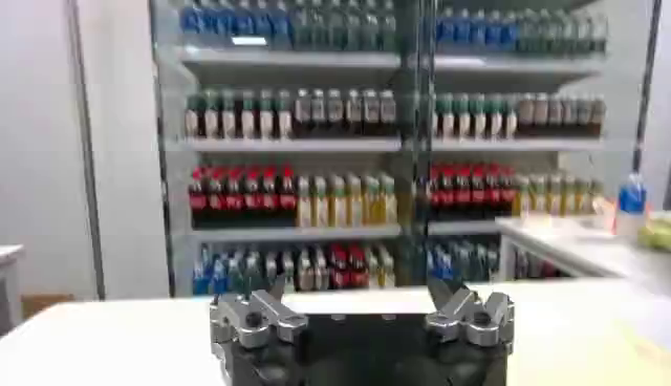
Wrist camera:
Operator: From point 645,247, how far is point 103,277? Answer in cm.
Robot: About 244.9 centimetres
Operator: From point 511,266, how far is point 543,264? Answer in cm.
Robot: About 35.7 centimetres
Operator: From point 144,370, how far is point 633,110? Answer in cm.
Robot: About 254.2 centimetres
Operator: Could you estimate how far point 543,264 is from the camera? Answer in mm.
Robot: About 1558 millimetres
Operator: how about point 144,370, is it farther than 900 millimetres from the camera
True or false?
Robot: False
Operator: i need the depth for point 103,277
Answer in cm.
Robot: About 196.3 centimetres
